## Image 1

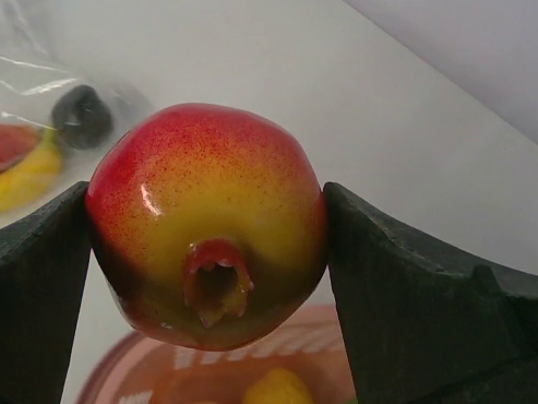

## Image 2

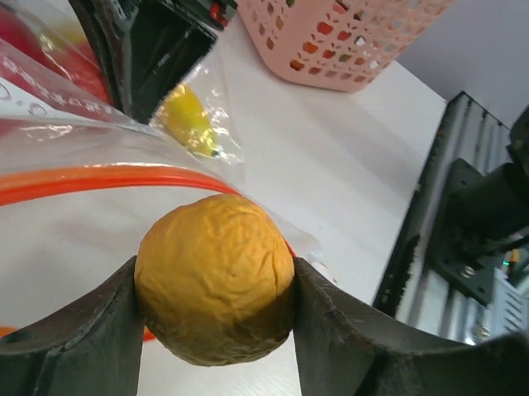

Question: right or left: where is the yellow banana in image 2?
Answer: Left

